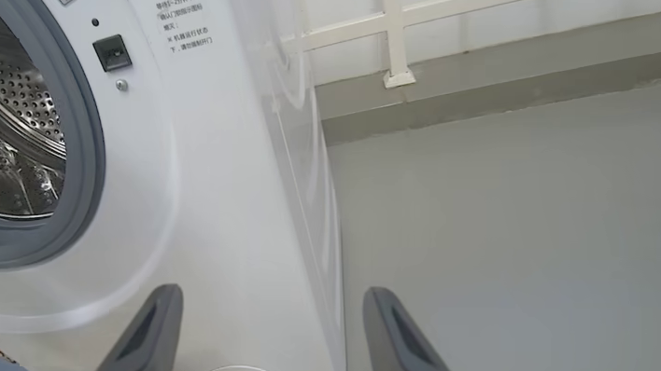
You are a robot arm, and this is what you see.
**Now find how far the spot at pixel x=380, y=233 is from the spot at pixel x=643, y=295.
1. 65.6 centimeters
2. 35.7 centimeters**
2

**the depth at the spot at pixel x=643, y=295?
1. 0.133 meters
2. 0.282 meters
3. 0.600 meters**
3

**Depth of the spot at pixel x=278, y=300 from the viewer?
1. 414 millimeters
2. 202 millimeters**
1

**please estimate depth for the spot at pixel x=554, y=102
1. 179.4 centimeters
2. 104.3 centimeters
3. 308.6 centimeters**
2

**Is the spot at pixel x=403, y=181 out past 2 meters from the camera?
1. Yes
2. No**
2

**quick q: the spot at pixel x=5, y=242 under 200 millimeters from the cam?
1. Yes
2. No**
2

